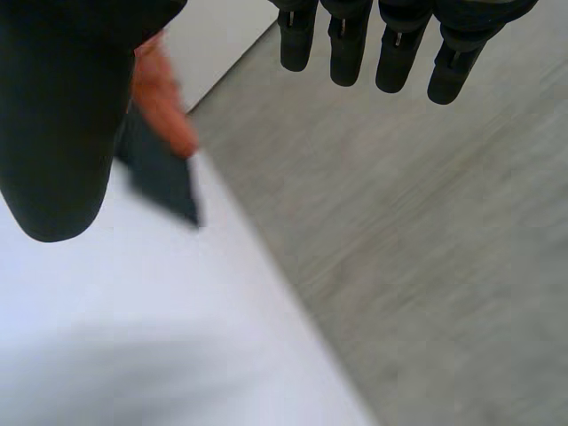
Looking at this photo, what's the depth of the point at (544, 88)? The camera is 57.2 cm from the point at (544, 88).
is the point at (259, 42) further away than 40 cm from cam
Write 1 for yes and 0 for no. 1
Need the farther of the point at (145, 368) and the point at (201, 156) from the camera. The point at (201, 156) is more distant.
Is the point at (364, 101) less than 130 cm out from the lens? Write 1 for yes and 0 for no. 1
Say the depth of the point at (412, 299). The point at (412, 299) sits about 57.7 cm away.
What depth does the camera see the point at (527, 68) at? Roughly 59.2 cm.
